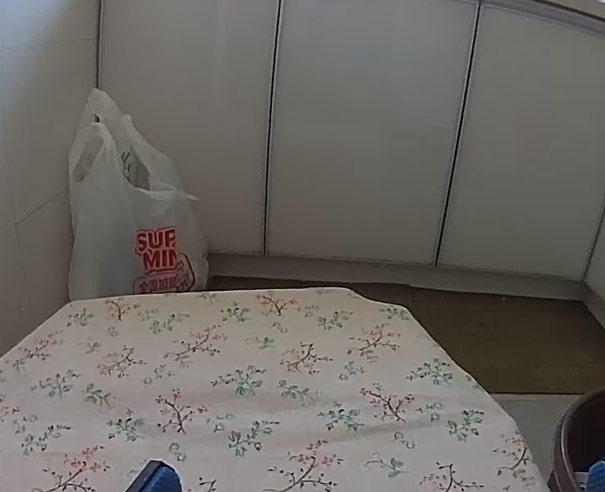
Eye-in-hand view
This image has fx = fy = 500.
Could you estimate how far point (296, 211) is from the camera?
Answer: About 1152mm
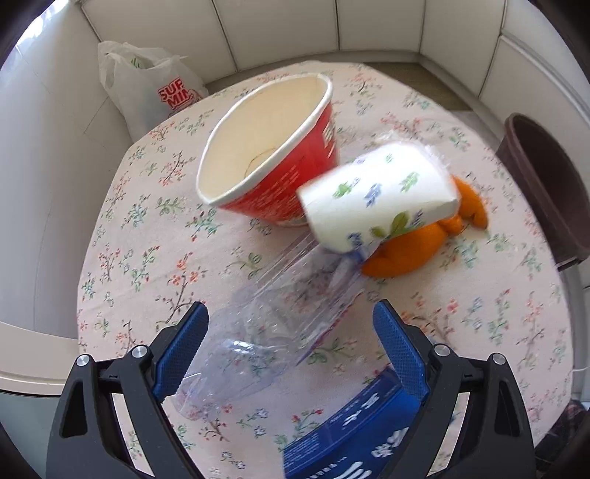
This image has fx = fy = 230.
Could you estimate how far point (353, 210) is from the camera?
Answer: About 109mm
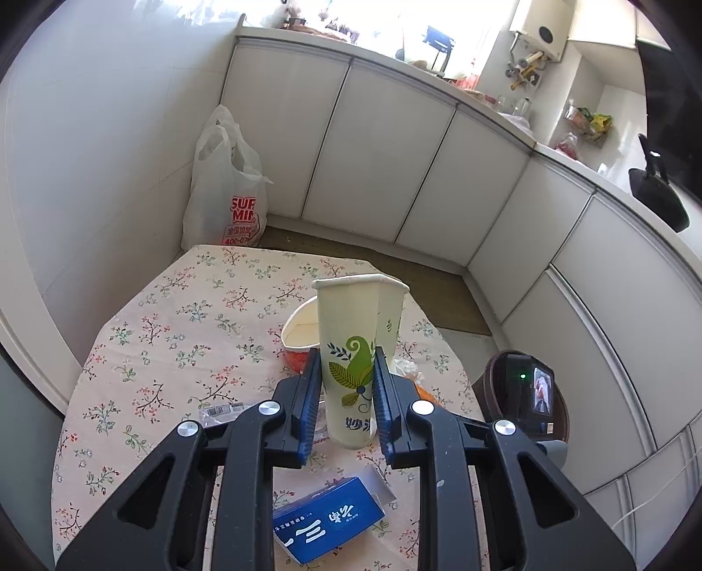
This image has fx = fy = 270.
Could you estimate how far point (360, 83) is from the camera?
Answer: About 710mm
